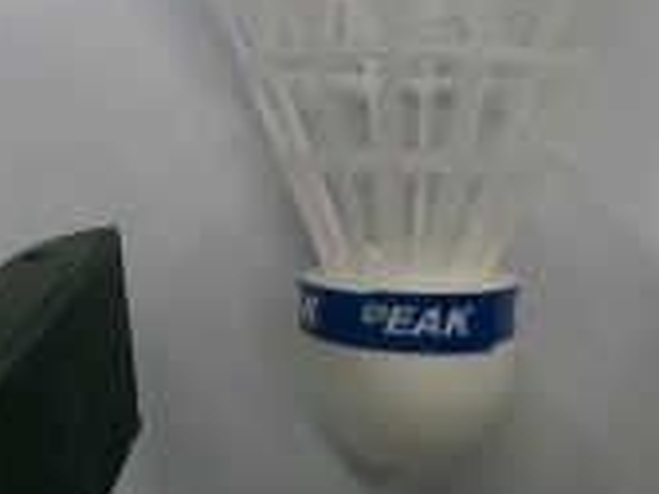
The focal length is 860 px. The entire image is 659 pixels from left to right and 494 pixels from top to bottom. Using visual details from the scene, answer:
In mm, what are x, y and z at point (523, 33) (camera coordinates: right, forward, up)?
(18, 80, 20)

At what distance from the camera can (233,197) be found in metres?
0.121

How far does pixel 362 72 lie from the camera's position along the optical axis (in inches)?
3.24

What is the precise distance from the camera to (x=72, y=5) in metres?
0.127

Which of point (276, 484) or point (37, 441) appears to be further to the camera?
point (276, 484)

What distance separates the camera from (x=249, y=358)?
0.117 meters

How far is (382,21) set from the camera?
8.0cm

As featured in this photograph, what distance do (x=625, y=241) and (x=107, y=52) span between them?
0.254ft

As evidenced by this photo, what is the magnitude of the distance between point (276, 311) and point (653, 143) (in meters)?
0.057

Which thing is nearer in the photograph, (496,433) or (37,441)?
(37,441)

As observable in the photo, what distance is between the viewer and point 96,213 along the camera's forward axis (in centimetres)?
12.2

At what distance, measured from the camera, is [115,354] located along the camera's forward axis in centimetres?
9.2

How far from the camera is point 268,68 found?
8.5 cm

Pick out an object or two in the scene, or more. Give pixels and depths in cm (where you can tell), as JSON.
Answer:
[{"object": "blue band", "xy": [409, 315]}, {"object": "shuttlecock", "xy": [413, 123], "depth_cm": 8.3}]

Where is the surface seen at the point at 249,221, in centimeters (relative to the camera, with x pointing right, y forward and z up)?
(-1.1, 12.0, 0.3)

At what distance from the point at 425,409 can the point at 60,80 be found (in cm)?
7.5

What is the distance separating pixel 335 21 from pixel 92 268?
0.113 feet
